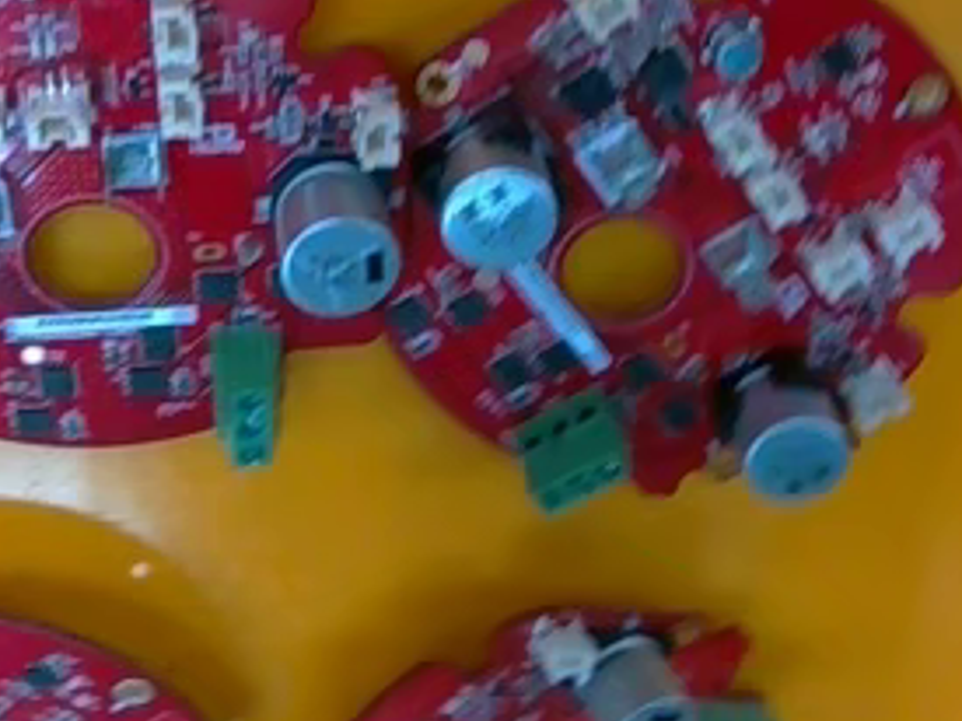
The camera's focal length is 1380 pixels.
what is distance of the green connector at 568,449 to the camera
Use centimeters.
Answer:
~21.2 centimeters
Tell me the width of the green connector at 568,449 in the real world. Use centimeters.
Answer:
~1.6 centimeters
